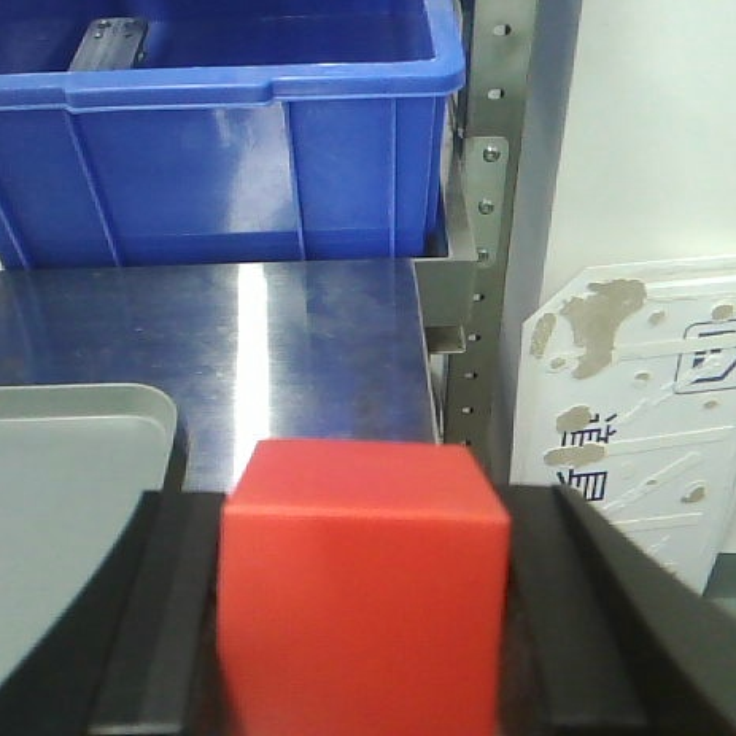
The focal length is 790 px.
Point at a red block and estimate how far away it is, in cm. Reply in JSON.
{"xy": [363, 553], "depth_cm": 8.7}
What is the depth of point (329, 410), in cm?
44.1
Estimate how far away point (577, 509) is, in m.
0.101
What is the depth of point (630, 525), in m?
1.068
